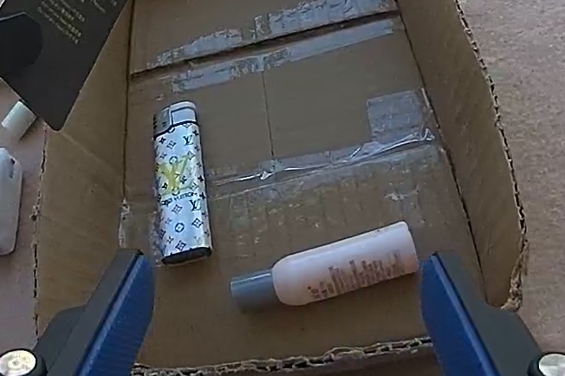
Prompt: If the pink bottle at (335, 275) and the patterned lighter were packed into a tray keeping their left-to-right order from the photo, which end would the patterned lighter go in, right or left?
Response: Left.

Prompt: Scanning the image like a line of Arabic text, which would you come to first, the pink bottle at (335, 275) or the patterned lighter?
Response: The pink bottle.

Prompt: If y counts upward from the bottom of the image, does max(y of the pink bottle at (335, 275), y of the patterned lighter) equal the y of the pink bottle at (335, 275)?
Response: No.

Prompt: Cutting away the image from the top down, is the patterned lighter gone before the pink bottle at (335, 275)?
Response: Yes.

